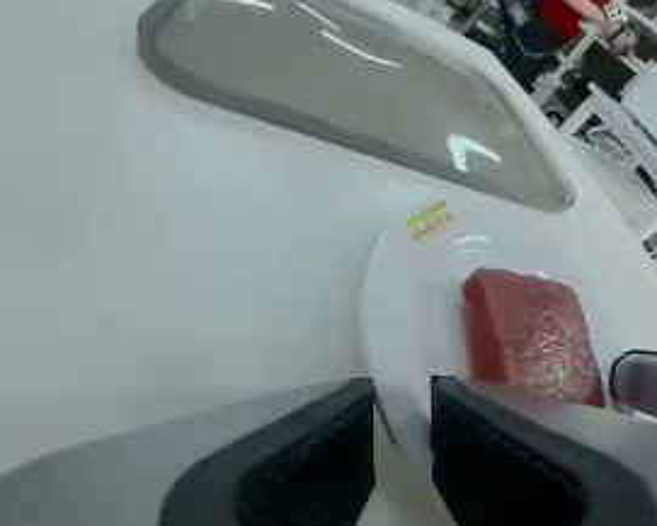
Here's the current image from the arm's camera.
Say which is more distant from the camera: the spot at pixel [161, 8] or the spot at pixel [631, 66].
the spot at pixel [631, 66]
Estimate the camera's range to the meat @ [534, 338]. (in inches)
approximately 5.2 inches
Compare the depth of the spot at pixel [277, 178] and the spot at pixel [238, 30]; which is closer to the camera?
the spot at pixel [277, 178]
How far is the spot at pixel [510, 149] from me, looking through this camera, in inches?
approximately 11.9 inches
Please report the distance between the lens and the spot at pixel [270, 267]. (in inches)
approximately 5.7 inches
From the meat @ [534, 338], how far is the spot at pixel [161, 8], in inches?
approximately 10.7 inches
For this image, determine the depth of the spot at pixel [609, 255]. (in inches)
approximately 10.9 inches
